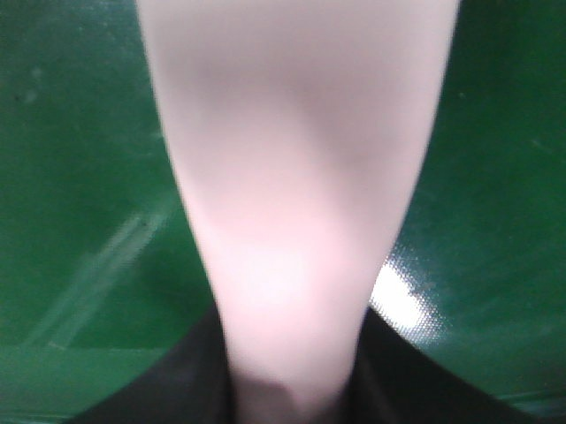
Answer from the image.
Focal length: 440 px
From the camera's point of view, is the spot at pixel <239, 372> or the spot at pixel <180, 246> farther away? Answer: The spot at pixel <180, 246>
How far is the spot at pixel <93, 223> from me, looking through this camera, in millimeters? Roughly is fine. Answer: 137 millimetres
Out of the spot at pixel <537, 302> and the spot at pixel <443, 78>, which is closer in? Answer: The spot at pixel <443, 78>
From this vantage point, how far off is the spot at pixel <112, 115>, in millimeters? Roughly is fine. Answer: 121 millimetres
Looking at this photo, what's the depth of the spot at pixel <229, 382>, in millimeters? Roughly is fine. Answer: 82 millimetres
